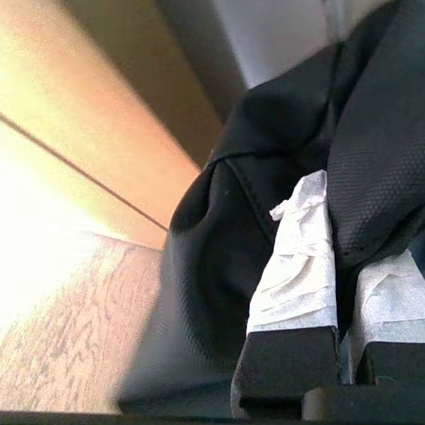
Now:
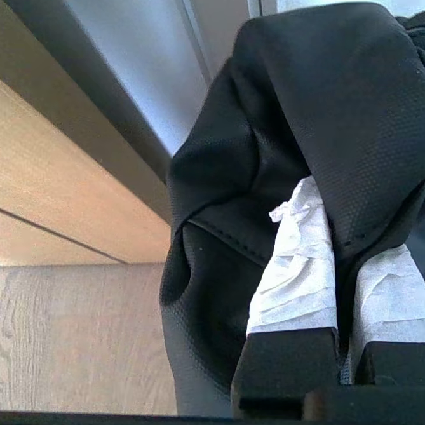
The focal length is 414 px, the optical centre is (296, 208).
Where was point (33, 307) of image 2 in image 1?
[139, 283]
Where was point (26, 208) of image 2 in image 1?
[161, 216]
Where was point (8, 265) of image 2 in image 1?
[128, 241]
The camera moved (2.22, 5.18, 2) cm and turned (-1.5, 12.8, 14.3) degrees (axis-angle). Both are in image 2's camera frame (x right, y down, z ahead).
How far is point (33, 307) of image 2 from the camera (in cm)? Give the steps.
Match in image 1: (139, 283)
Lens distortion: small
With the camera's turn undone = (139, 283) rotated by (1.5, -12.8, -14.3) degrees = (50, 332)
Shift in y = 332 − 307 = 25 px
Pixels from centre = 332 − 208 = 124 px
Depth = (focal length × move down − pixels from centre × move ahead) / shift = (414 × 5.18 − 124 × 2) / 25 = (2144.52 − 248) / 25 = 1896.52 / 25 = 75.9 cm
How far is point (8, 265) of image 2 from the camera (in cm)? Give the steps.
Match in image 1: (128, 241)
Lens distortion: small
With the camera's turn undone = (128, 241) rotated by (1.5, -12.8, -14.3) degrees = (24, 291)
Shift in y = 291 − 265 = 26 px
Pixels from centre = 291 − 208 = 83 px
Depth = (focal length × move down − pixels from centre × move ahead) / shift = (414 × 5.18 − 83 × 2) / 26 = (2144.52 − 166) / 26 = 1978.52 / 26 = 76.1 cm
